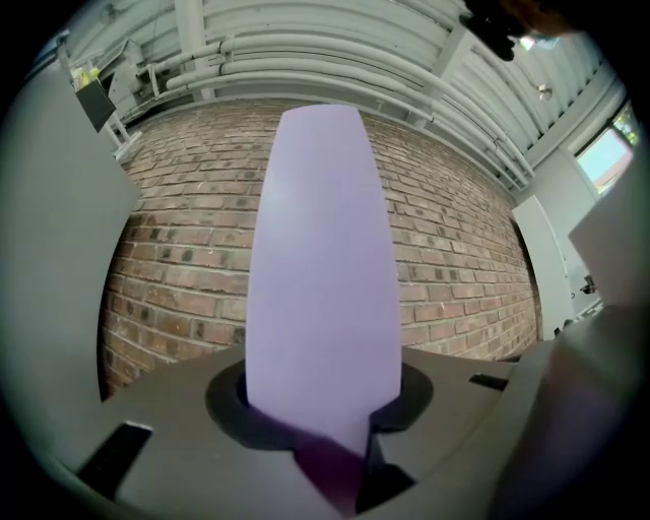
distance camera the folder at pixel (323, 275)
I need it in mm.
Its depth is about 69 millimeters.
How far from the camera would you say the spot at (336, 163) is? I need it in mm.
About 90 millimeters from the camera.
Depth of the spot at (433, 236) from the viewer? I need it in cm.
Around 49.6 centimeters.
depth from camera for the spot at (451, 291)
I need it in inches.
Looks like 16.8 inches.
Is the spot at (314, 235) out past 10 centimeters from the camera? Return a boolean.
False
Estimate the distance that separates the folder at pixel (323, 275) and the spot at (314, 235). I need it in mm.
They're about 21 millimeters apart.
